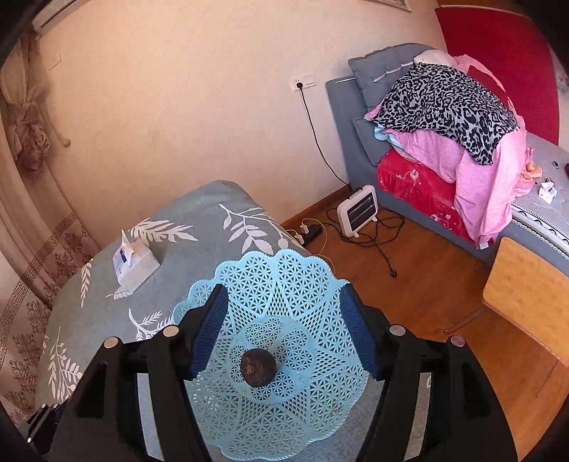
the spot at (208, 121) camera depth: 99.8 centimetres.
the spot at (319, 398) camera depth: 14.9 centimetres.
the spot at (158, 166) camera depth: 97.2 centimetres.
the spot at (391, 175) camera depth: 115.2 centimetres.
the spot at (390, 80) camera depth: 104.1 centimetres.
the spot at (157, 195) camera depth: 102.8 centimetres.
